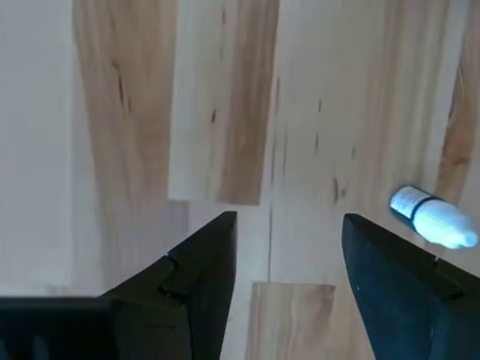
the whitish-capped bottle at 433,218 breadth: 0.018 meters
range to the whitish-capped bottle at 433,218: 0.143 meters
